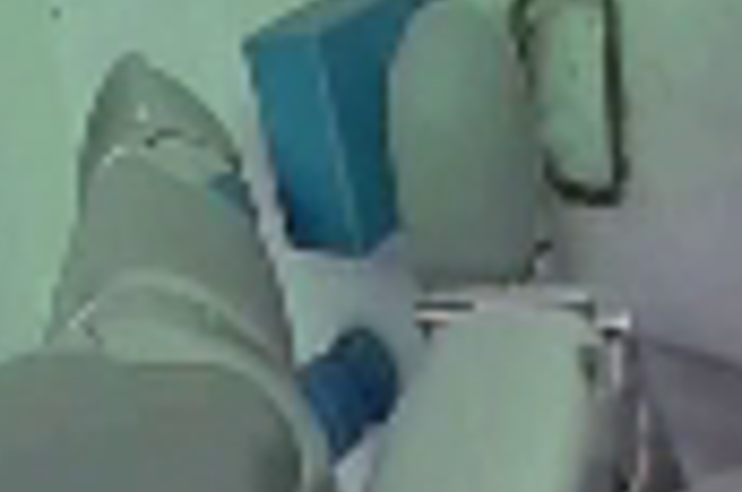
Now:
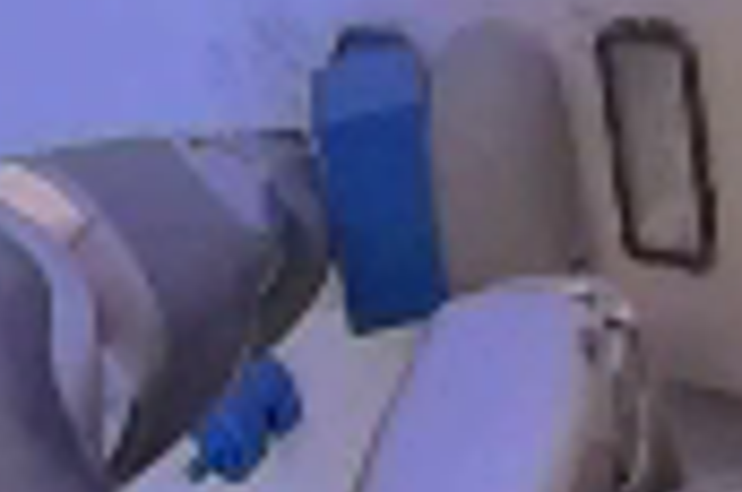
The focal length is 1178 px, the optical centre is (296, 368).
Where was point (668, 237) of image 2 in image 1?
out of view
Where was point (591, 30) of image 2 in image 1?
out of view
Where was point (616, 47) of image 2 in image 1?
out of view
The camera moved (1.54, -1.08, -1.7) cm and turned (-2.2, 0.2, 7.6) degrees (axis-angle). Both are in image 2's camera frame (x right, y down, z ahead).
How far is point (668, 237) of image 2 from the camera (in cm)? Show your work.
Match in image 1: out of view, so can't triangulate
Estimated depth ≈ 12.8 cm
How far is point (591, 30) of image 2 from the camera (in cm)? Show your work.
Match in image 1: out of view, so can't triangulate
Estimated depth ≈ 12.2 cm
